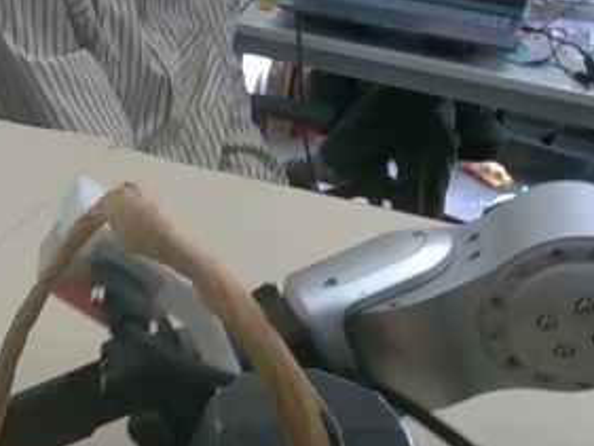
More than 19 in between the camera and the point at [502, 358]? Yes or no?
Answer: no
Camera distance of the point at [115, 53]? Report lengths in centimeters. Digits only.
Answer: 91.3
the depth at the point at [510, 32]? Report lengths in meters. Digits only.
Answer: 1.128
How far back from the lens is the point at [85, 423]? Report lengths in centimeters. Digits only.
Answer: 27.2
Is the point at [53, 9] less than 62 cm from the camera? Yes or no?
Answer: no
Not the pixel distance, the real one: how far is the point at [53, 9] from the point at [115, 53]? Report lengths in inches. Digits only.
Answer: 3.1
